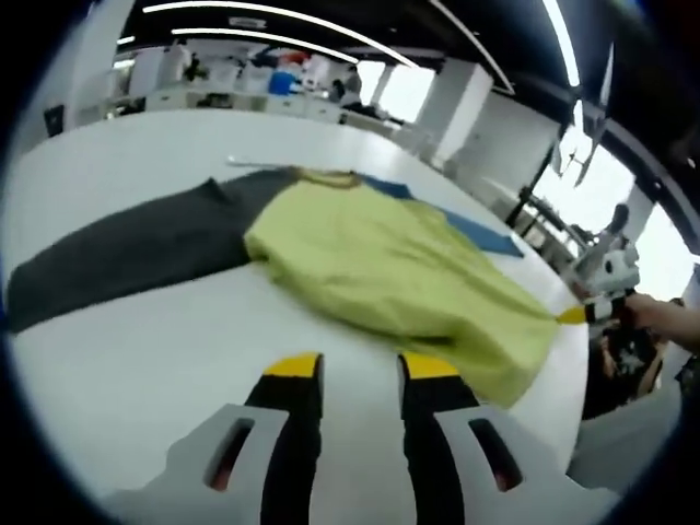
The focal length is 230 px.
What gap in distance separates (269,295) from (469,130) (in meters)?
4.877

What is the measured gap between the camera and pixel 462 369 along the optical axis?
0.146 m

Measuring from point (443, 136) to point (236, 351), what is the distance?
172.82 inches

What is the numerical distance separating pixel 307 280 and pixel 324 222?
0.105m

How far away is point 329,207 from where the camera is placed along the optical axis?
28.8cm

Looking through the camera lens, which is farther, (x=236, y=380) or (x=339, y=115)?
(x=339, y=115)

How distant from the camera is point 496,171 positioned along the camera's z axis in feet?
12.491

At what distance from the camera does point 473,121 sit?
356.8cm

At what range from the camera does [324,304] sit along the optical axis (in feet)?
0.543

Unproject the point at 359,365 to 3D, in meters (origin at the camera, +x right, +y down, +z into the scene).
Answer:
(0.000, 0.073, 0.144)

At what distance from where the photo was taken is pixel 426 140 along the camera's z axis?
7.749ft

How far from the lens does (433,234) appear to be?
0.331 m

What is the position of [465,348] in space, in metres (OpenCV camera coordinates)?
(0.081, 0.070, 0.155)

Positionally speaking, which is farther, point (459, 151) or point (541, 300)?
point (459, 151)

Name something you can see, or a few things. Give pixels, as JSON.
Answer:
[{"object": "white bench", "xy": [131, 339]}]

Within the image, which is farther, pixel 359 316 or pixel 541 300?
pixel 541 300

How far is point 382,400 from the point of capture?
0.128 m

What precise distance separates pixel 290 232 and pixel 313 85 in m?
5.936
